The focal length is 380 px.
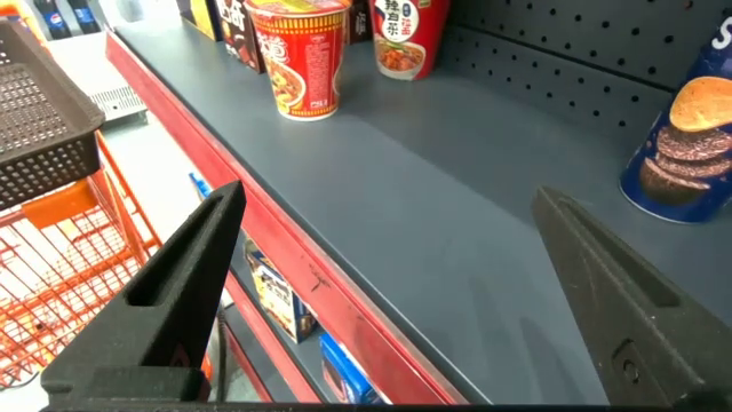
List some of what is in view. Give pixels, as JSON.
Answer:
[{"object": "grey shelf board", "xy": [435, 218]}]

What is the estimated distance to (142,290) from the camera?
81 millimetres

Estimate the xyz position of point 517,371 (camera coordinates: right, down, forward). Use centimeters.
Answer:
(7.1, 7.8, 17.3)

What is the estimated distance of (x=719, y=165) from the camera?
22.1 centimetres

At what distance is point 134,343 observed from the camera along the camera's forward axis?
0.07m

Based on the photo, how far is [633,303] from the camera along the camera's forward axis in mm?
78

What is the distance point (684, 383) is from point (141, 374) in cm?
9.4

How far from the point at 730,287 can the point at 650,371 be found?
205 millimetres

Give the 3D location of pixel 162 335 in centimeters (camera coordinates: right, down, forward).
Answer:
(-3.9, 2.5, 7.2)

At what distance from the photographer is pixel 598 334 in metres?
0.09

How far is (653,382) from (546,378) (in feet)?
0.37

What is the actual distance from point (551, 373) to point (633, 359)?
10.9cm

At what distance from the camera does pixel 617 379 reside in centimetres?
8.3

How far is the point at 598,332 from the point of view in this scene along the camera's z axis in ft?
0.29

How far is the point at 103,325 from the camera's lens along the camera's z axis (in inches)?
2.80
